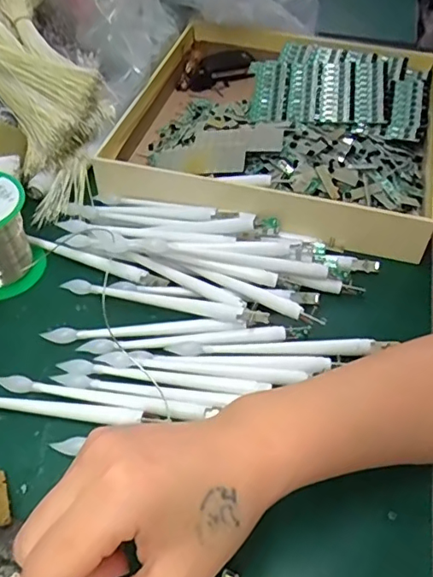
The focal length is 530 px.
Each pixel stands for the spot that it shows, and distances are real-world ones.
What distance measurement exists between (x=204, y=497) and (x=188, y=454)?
1.9 cm

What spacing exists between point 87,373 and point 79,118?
0.237 meters

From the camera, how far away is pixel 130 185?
1.481ft

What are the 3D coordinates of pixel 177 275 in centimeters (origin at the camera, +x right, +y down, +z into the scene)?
(-3.0, -1.0, 40.3)

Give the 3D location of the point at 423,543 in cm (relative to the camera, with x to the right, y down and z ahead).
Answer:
(11.4, 14.1, 29.4)

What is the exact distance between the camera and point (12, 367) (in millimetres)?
357

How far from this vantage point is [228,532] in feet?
0.723

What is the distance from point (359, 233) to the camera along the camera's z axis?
0.427 m

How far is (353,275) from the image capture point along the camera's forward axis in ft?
1.358

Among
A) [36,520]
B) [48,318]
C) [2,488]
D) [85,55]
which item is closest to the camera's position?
[36,520]

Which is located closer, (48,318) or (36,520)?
(36,520)

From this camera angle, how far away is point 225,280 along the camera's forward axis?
0.398m

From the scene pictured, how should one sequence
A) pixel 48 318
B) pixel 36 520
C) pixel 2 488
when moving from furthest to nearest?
pixel 48 318, pixel 2 488, pixel 36 520

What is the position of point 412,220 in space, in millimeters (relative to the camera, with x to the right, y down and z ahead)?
(146, -50, 396)

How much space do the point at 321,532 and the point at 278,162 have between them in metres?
0.289

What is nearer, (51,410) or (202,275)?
(51,410)

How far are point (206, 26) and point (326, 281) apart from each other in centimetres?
33.6

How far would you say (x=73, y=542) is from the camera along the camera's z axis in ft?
0.627

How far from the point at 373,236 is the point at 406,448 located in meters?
0.186

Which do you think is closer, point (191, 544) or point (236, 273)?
point (191, 544)

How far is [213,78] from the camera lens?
0.574 metres

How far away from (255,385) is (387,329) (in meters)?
0.118

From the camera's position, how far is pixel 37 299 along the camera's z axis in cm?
40.4
